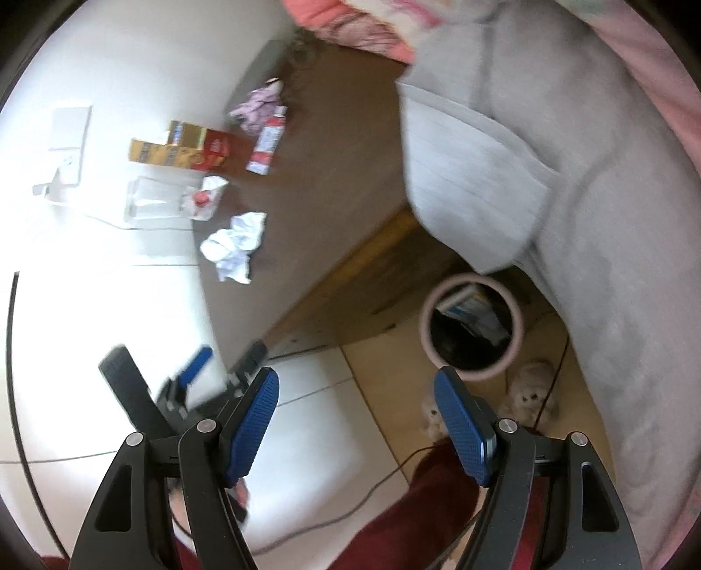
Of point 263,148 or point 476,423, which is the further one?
point 263,148

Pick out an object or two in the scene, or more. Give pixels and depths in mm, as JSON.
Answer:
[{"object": "pink-rimmed bin", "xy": [425, 319], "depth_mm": 468}, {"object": "grey blanket", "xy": [569, 175], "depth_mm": 120}, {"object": "small tube", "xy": [267, 145], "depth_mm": 294}]

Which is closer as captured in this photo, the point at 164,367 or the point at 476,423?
the point at 476,423

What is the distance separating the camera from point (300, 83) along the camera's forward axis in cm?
27.5

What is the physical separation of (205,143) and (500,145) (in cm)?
44.8

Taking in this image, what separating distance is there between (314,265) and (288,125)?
7.54 inches

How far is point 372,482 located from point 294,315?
717mm

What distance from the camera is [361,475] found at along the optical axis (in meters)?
0.71

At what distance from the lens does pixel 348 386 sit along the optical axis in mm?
874

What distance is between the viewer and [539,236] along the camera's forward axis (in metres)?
0.17

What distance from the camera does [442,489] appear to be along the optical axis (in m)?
0.40

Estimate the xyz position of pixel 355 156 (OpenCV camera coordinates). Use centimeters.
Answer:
(0.3, -12.5, 22.1)

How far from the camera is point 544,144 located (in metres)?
0.12

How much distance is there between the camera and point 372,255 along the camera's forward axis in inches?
9.24

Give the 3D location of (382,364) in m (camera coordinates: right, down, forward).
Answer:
(0.090, 0.203, 0.804)

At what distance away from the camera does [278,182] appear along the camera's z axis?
0.29m

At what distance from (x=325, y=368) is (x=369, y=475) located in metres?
0.38

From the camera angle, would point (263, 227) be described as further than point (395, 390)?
No
